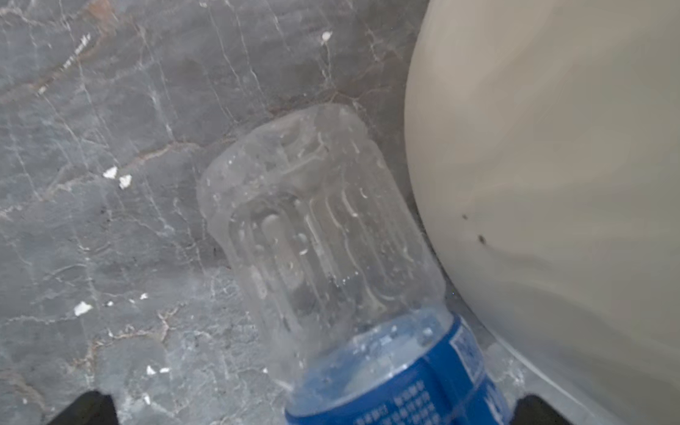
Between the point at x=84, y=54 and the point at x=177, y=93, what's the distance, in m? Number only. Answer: 0.047
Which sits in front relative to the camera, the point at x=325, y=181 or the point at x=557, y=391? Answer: point at x=325, y=181
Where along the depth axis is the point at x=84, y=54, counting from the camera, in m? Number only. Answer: 0.175
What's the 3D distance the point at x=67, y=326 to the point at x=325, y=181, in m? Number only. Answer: 0.130
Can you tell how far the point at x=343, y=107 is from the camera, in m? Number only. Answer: 0.178
